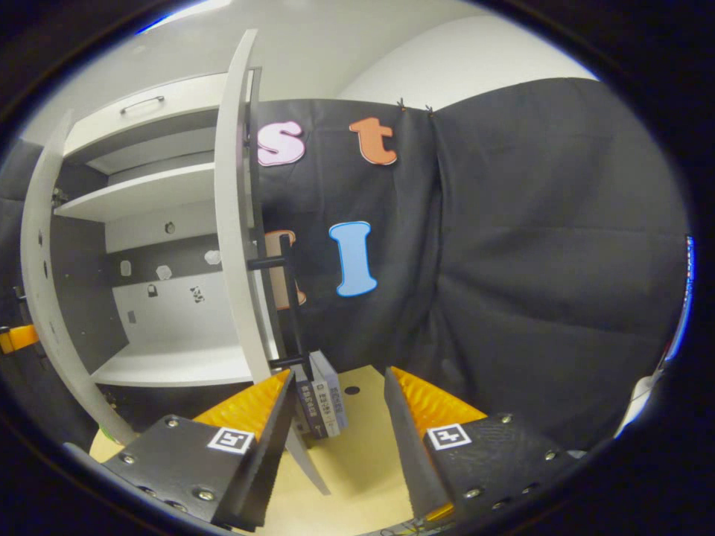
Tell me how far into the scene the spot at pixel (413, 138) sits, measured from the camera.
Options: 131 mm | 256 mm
256 mm
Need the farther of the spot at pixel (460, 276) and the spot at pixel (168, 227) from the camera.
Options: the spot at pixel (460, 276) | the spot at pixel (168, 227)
the spot at pixel (460, 276)
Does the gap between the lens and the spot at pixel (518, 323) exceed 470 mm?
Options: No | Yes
No
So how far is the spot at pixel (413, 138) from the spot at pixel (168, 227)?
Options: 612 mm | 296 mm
296 mm
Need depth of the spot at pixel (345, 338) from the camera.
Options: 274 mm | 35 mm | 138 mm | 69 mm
274 mm
